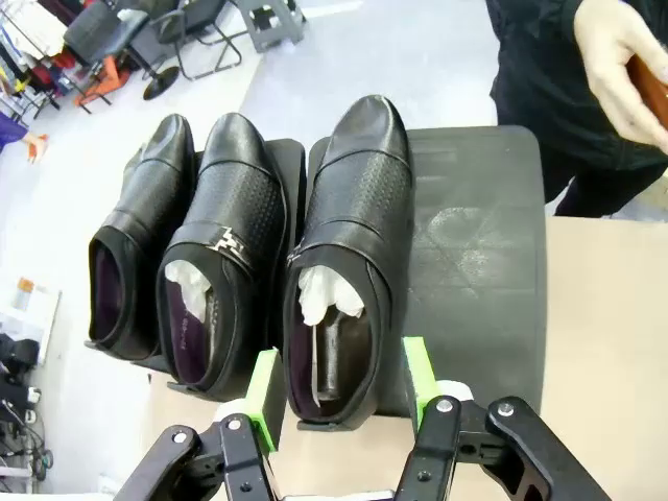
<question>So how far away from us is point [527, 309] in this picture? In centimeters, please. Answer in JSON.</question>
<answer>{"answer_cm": 27.5}</answer>
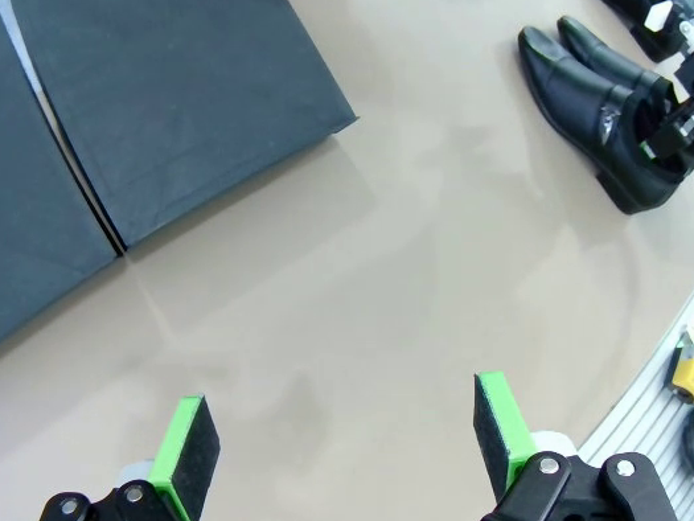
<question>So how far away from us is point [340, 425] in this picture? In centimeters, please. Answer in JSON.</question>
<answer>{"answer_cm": 38.8}</answer>
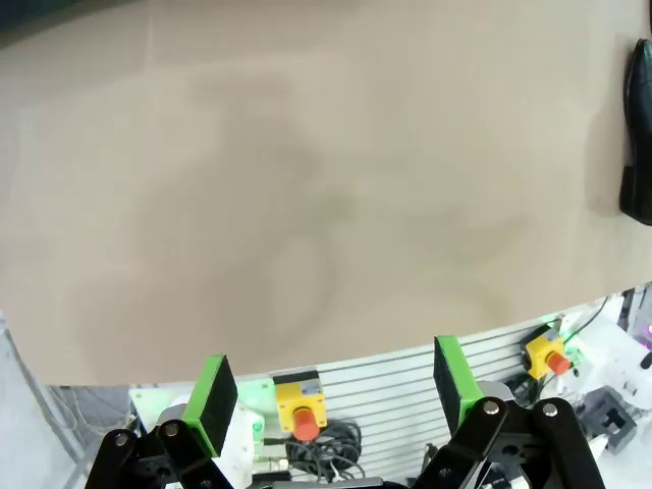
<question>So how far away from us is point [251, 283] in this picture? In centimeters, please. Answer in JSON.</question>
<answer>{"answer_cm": 35.6}</answer>
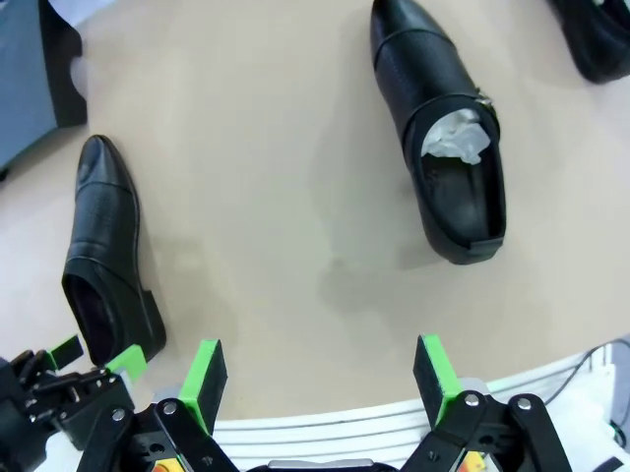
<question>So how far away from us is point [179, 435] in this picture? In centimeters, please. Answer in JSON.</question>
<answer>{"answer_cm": 8.1}</answer>
